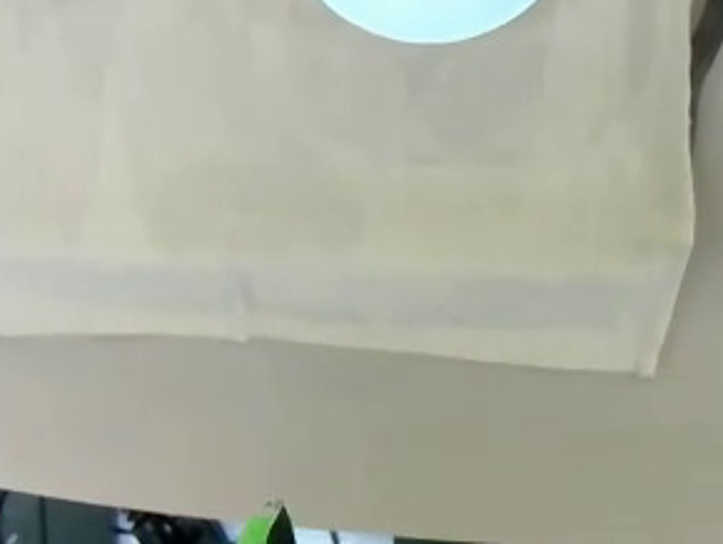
The spot at pixel (243,31) appears at a camera distance of 0.400 meters.
From the look of it, the spot at pixel (300,370) is 0.452 meters from the camera.
In camera coordinates, the spot at pixel (370,495) has a depth of 0.469 meters.
